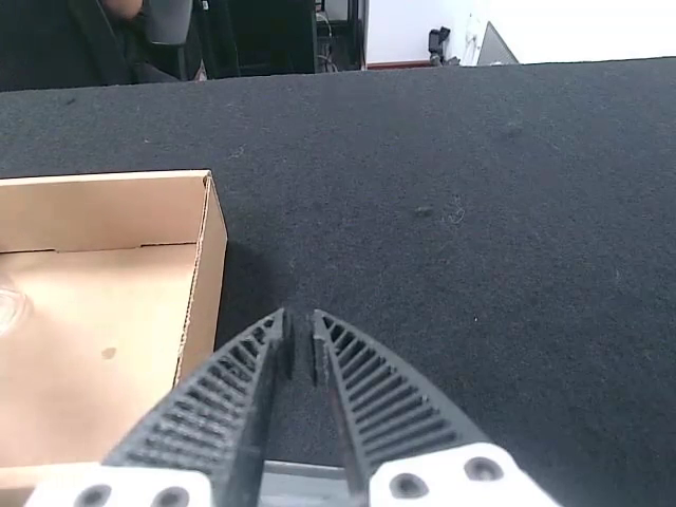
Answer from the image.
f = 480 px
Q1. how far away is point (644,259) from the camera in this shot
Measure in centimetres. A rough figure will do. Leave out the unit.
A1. 25

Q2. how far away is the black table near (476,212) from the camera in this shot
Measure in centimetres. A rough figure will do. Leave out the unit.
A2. 27

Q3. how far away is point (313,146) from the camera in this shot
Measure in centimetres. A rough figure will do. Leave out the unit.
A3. 31

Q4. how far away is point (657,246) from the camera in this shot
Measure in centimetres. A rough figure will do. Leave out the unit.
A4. 25

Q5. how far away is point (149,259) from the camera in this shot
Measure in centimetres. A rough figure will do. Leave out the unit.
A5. 26

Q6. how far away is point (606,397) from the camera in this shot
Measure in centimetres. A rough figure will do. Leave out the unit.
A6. 20

